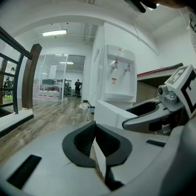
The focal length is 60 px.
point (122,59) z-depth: 39 centimetres
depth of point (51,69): 217 centimetres
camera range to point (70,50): 229 centimetres
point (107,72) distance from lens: 40 centimetres
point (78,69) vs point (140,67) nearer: Point (140,67)
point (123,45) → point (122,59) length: 94 centimetres
